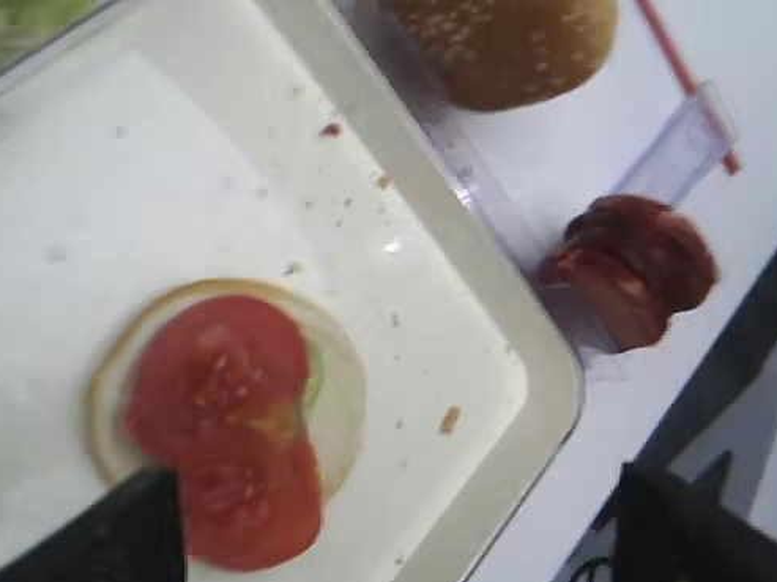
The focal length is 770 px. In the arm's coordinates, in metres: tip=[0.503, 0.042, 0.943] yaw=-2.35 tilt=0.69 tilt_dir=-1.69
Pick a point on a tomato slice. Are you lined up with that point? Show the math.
Tomato slice: pixel (227, 361)
Spot straight below the gripper: (156, 447)
Offset right in the image ≈ 0.020 m
Offset up in the image ≈ 0.025 m
Image right, in the arm's axes = (cos(yaw), sin(yaw)) = (cos(-2.35), sin(-2.35)) = (-0.703, -0.711)
Image up, in the arm's axes = (-sin(yaw), cos(yaw)) = (0.711, -0.703)
Move = offset right × image right + offset up × image up = 0.020 × (-0.703, -0.711) + 0.025 × (0.711, -0.703) = (0.004, -0.032) m
New position = tip + move = (0.503, 0.042) + (0.004, -0.032) = (0.507, 0.010) m
Distance to move = √(0.004² + (-0.032)²) = 0.032 m
Lined up (within 0.02 m)? 0.032 ≥ 0.02, so no
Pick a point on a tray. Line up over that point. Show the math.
Tray: pixel (150, 156)
Spot straight below the gripper: (156, 447)
Offset right in the image ≈ 0.004 m
Offset up in the image ≈ 0.093 m
Image right, in the arm's axes = (cos(yaw), sin(yaw)) = (cos(-2.35), sin(-2.35)) = (-0.703, -0.711)
Image up, in the arm's axes = (-sin(yaw), cos(yaw)) = (0.711, -0.703)
Move = offset right × image right + offset up × image up = 0.004 × (-0.703, -0.711) + 0.093 × (0.711, -0.703) = (0.063, -0.068) m
New position = tip + move = (0.503, 0.042) + (0.063, -0.068) = (0.566, -0.026) m
Distance to move = √(0.063² + (-0.068)²) = 0.093 m
Lined up to begin with (within 0.02 m)? 0.093 ≥ 0.02, so no
